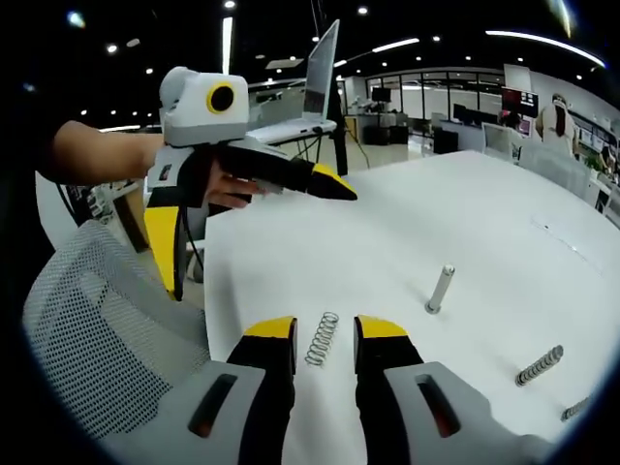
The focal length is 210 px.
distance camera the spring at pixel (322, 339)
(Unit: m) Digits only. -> 0.165
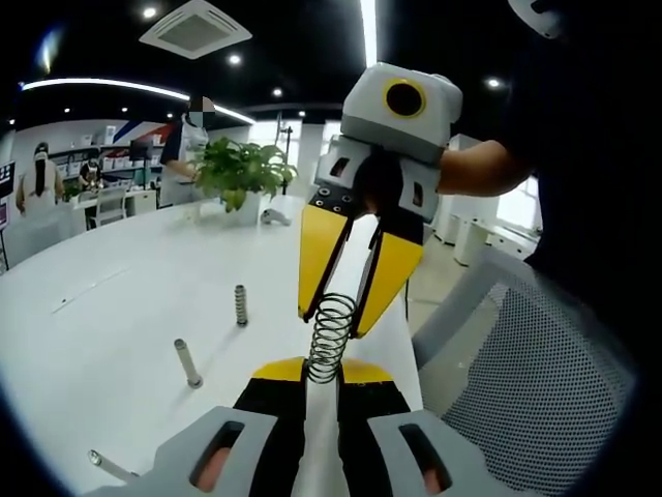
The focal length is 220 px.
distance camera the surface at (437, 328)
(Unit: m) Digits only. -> 0.257
